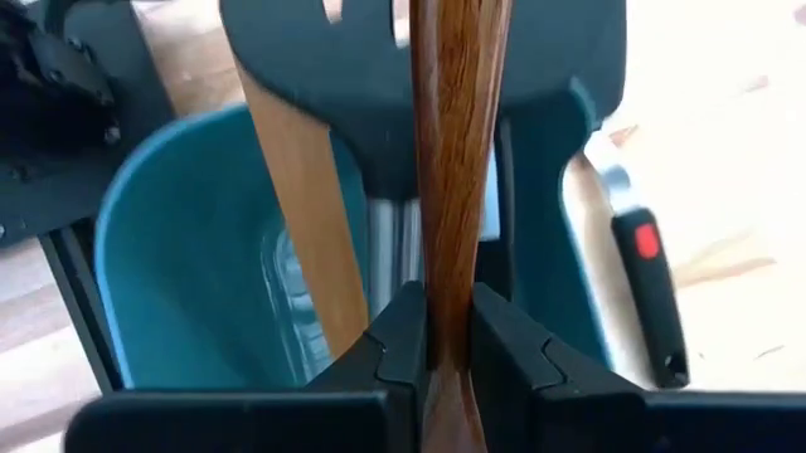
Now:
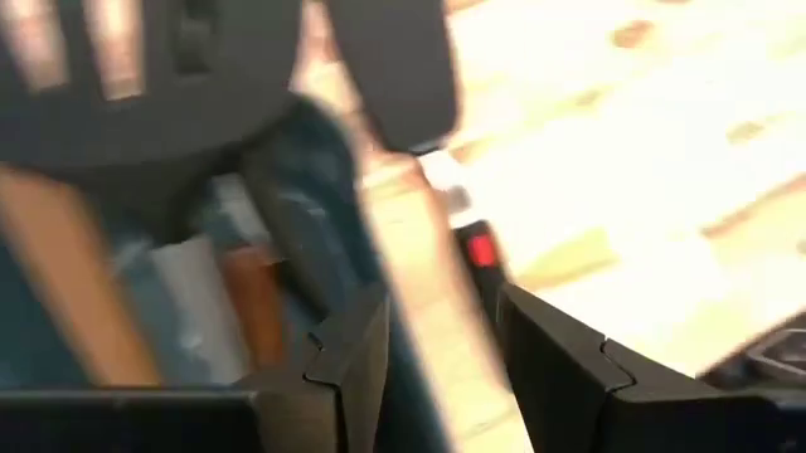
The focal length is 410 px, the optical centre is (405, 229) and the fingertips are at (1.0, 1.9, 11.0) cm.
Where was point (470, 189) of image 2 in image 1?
[629, 175]
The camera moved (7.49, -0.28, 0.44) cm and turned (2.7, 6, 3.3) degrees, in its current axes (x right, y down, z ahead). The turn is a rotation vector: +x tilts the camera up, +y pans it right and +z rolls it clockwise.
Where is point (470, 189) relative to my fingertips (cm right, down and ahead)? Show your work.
In image 1: (629, 175)
Lens distortion: small
With the camera's turn undone = (629, 175) rotated by (-2.7, -6, -3.3) degrees = (572, 186)
Disparity in x = 572 − 470 = 102 px
Pixels from centre = 572 − 405 = 167 px
Depth = (focal length × move right − pixels from centre × move ahead) / disparity = (410 × 7.49 − 167 × 0.44) / 102 = (3070.9 − 73.48) / 102 = 2997.42 / 102 = 29.4 cm
Right of the camera = (x − centre x) × depth / focal length = (470 − 405) × 29.4 / 410 = 4.7 cm
Down from the camera = (y − centre y) × depth / focal length = (189 − 229) × 29.4 / 410 = -2.9 cm
Offset = (right, down, depth) − fingertips = (4.7, -2.9, 29.4) − (1.0, 1.9, 11.0) = (3.7, -4.8, 18.4) cm
Would closing now pinch that exact spot? no
